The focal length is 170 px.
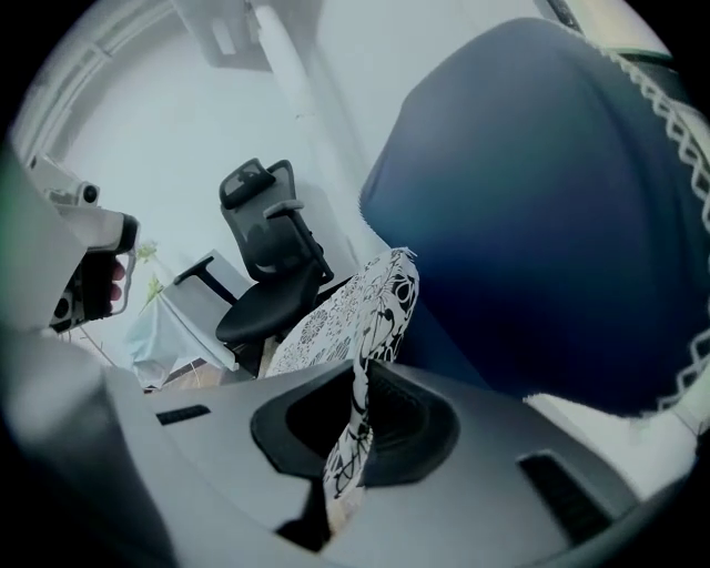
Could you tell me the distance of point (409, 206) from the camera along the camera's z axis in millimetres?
252

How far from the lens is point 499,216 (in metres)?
0.121

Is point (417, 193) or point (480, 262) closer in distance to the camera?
point (480, 262)

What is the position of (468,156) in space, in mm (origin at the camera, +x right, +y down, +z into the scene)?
(114, -129, 132)

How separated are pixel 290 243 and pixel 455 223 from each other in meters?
0.897

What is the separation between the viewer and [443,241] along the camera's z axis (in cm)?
20.5

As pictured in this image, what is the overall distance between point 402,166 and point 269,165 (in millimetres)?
1072

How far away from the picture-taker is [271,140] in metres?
0.816

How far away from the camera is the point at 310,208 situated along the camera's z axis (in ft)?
3.581

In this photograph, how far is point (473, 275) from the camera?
0.572 ft

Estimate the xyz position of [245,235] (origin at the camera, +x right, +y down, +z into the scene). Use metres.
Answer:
(-0.673, -0.267, 0.870)

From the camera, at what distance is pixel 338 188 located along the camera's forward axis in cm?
62.4

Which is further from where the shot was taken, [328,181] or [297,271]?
[297,271]

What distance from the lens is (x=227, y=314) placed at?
681 millimetres

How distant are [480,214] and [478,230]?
0.016 m

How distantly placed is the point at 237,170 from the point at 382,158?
3.009 feet

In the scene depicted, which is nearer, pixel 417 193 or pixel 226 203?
pixel 417 193

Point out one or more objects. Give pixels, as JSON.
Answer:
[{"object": "cushion", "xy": [366, 305]}]
